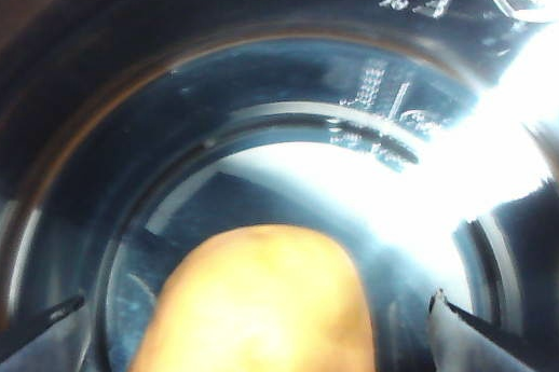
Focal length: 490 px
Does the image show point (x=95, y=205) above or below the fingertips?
above
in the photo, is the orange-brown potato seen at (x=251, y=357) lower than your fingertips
yes
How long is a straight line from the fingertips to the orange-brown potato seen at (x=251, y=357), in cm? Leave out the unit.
4.2
